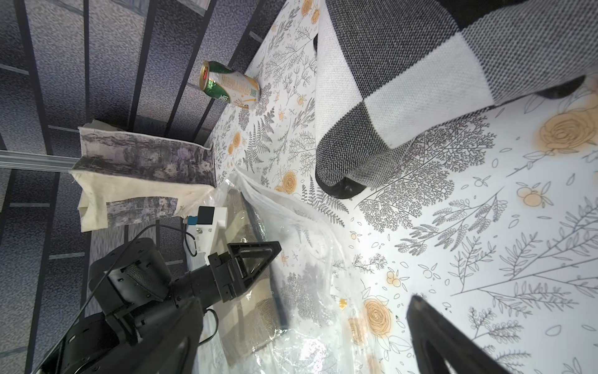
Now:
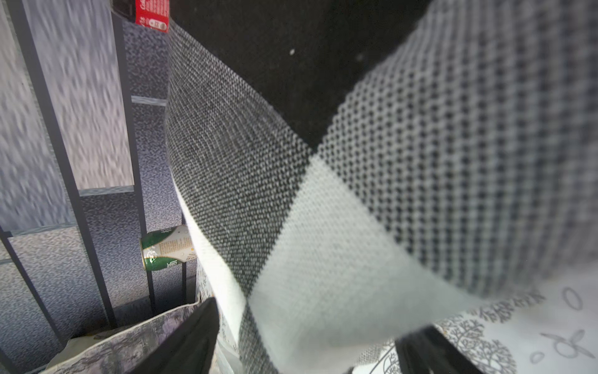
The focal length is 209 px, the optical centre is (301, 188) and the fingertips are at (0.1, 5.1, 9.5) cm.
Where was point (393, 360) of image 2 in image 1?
[386, 191]
